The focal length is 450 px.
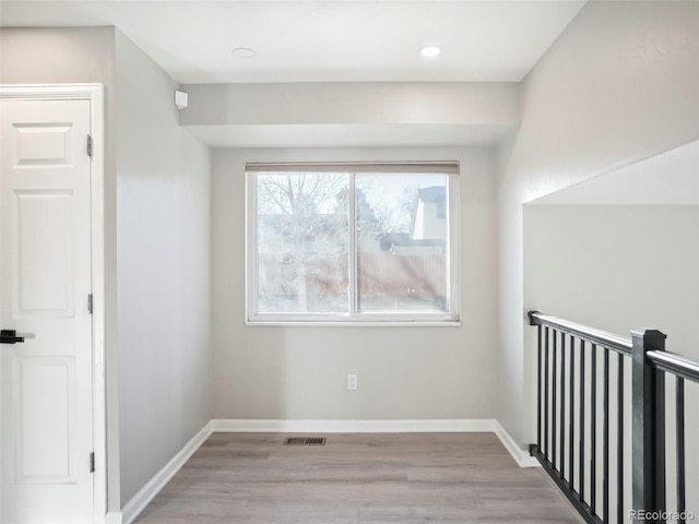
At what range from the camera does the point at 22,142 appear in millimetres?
2195

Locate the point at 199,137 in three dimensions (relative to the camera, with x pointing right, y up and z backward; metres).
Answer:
(-1.07, 0.89, -3.18)

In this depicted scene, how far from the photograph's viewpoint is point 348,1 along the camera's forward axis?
2.02 metres

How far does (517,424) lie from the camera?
2.98 meters

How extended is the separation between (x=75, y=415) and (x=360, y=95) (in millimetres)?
2446

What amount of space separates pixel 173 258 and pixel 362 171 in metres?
1.58

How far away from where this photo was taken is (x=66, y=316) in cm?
219

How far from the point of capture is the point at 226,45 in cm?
244

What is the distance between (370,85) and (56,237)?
6.67 ft

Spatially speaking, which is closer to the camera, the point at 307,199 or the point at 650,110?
the point at 650,110

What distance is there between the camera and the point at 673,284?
298 cm

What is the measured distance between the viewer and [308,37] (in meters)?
2.35

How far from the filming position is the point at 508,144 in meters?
3.18

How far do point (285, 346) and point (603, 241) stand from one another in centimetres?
240

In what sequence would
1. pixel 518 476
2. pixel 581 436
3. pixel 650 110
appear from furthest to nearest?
pixel 518 476, pixel 581 436, pixel 650 110

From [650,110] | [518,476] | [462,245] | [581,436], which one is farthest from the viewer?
[462,245]

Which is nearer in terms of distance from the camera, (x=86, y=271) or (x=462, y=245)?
(x=86, y=271)

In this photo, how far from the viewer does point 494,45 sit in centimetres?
243

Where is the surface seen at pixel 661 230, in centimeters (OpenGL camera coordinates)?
(209, 21, -299)

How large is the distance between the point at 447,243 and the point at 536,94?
4.30 ft

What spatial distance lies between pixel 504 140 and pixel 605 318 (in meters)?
1.42

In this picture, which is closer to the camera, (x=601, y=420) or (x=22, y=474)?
(x=22, y=474)

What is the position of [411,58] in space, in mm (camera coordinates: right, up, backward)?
(359, 1185, -2594)
